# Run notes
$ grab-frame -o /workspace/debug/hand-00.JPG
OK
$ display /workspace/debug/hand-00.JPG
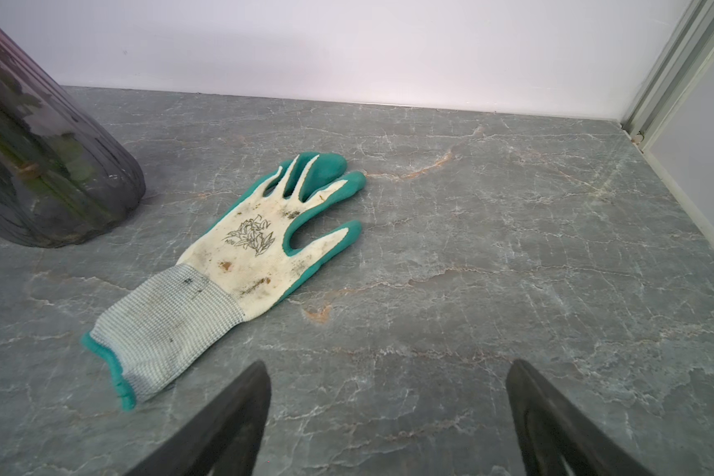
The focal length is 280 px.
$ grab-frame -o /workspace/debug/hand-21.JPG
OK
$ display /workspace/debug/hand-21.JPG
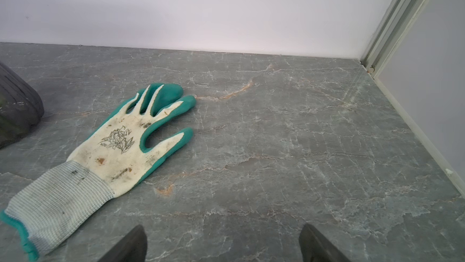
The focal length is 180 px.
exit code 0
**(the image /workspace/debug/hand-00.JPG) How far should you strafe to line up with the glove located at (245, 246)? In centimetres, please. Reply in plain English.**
Roughly 10.9 cm left for the glove located at (245, 246).

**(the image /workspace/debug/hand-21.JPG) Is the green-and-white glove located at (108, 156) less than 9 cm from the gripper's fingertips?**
No.

